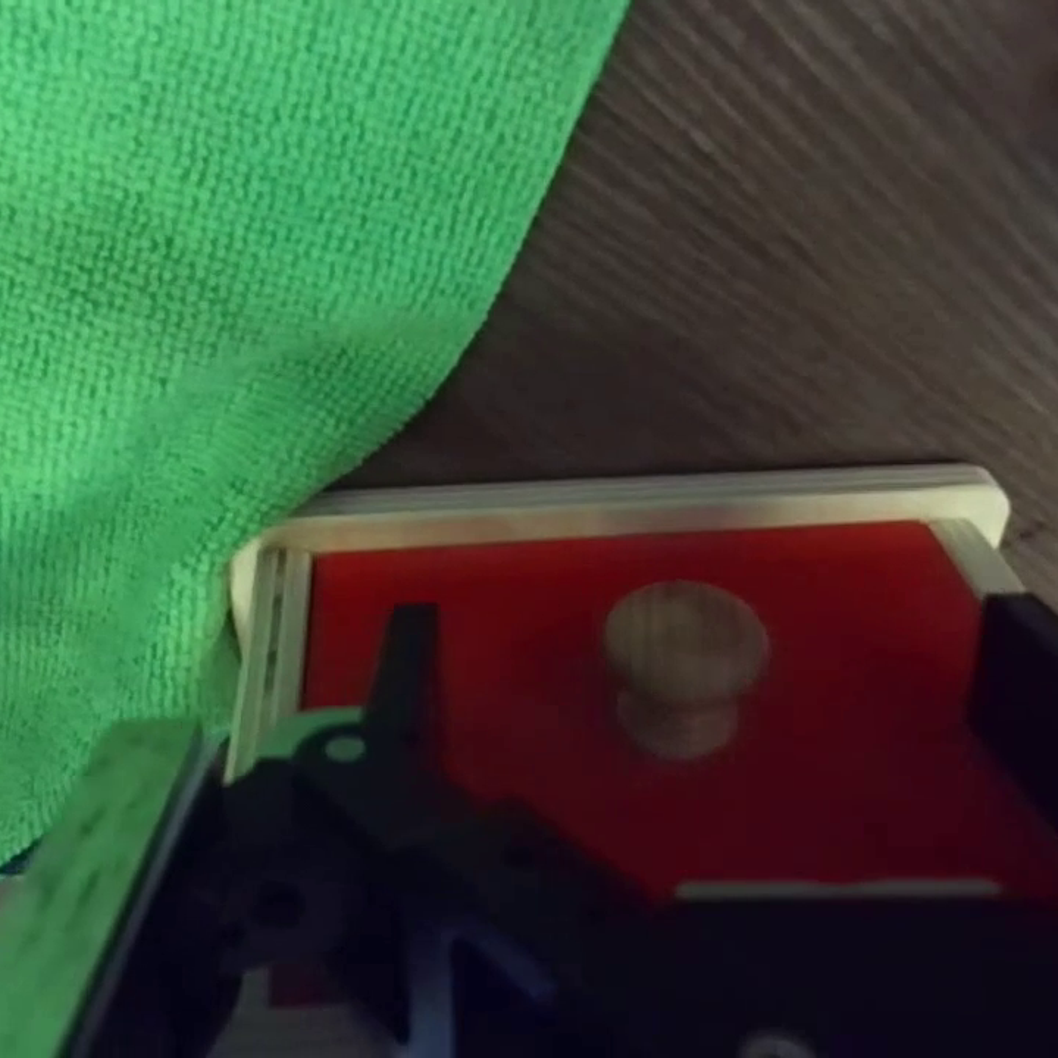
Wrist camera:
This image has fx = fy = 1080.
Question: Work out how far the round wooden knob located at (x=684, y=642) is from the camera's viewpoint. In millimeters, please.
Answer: Maybe 160 mm.

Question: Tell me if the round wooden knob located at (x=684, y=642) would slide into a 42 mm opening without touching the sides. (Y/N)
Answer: Y.

